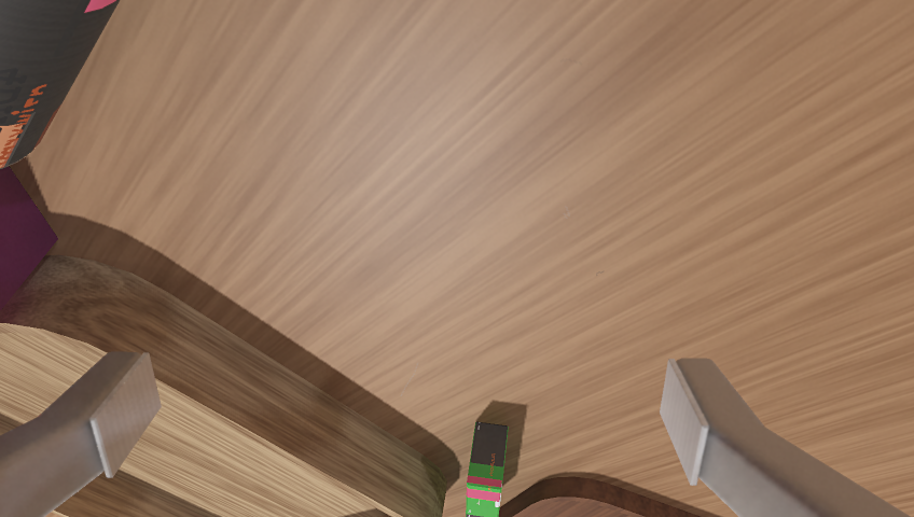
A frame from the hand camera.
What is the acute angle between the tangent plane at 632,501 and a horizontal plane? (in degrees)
90

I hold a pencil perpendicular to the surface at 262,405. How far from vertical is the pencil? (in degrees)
90

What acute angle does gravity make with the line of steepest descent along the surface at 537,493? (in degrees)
0

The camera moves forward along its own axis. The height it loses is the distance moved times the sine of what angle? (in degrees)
43

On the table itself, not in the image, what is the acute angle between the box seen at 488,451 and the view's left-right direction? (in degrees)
90

